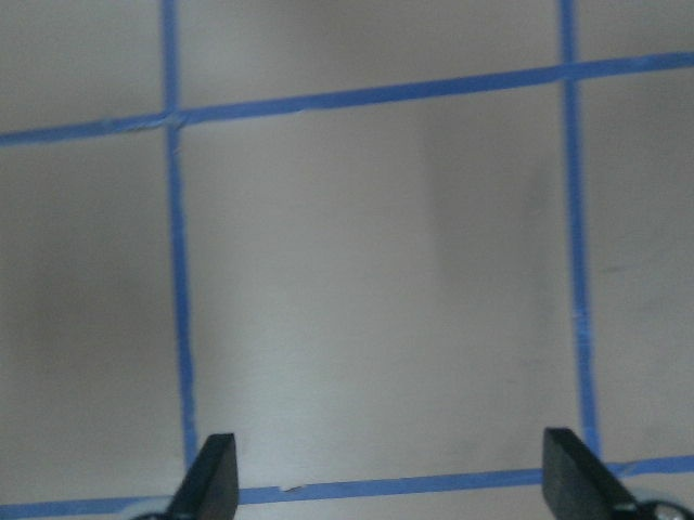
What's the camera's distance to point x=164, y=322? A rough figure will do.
About 32 cm

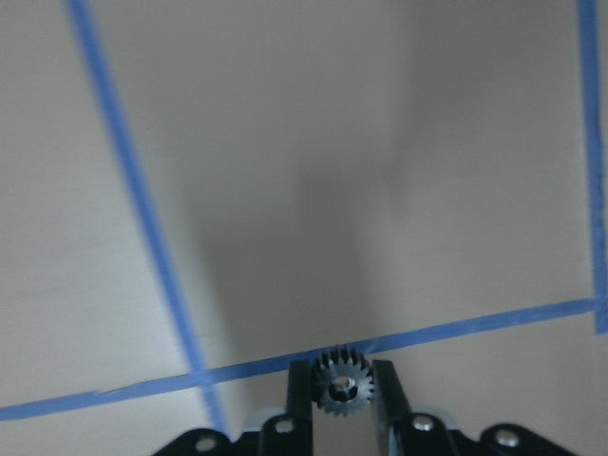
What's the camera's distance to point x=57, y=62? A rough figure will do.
About 22 cm

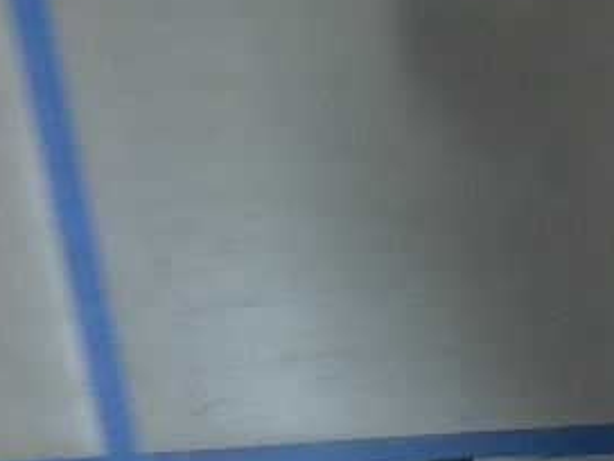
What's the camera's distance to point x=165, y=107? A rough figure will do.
About 29 cm

